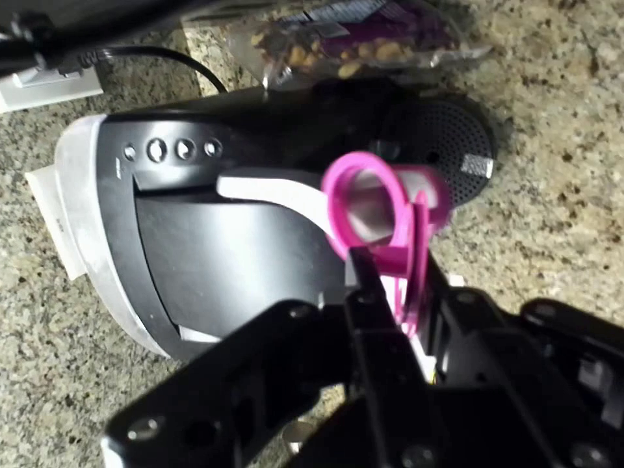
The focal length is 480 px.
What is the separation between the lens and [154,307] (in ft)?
1.16

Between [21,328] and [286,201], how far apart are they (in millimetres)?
346

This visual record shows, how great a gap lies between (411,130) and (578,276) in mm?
233

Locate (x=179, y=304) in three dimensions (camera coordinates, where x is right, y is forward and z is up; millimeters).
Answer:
(-94, 334, -50)

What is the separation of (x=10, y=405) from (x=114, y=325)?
0.12m

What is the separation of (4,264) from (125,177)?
211 millimetres

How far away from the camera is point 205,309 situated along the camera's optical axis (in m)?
0.32

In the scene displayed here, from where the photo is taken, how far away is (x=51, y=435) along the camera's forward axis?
476 millimetres

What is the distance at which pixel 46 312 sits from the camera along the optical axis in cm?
47.1

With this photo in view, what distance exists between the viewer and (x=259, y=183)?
262mm

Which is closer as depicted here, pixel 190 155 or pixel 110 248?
pixel 190 155

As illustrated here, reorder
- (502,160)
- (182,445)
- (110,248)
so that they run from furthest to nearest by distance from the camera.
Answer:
(502,160), (110,248), (182,445)

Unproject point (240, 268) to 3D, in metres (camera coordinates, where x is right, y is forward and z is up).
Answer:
(-0.043, 0.286, -0.021)

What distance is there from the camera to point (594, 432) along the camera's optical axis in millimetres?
74

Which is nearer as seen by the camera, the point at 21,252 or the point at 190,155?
the point at 190,155

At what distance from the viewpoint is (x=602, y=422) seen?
77 mm

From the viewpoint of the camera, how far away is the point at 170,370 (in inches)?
23.77

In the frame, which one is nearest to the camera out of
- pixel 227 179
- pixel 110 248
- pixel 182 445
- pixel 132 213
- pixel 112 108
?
pixel 182 445

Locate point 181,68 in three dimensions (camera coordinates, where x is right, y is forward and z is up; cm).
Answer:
(-17.1, 62.3, 21.7)

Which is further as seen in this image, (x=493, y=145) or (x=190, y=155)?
(x=493, y=145)

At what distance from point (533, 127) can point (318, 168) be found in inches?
10.13

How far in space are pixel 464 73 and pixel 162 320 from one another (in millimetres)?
368

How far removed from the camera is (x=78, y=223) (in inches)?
14.57
